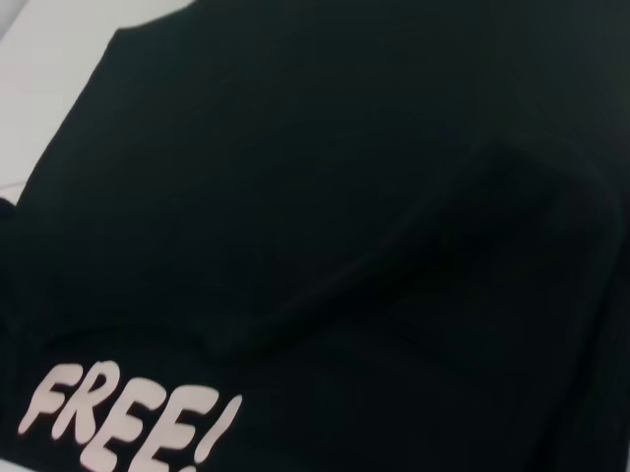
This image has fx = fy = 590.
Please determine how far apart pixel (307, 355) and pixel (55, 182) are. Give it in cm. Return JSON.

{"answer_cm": 34.3}

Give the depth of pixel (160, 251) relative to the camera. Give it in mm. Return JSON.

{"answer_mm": 406}

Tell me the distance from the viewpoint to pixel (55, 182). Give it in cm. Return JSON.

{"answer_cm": 52.8}

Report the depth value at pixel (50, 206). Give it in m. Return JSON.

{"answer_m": 0.510}

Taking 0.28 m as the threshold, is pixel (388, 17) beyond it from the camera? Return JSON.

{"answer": true}

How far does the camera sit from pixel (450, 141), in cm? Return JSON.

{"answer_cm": 33.0}

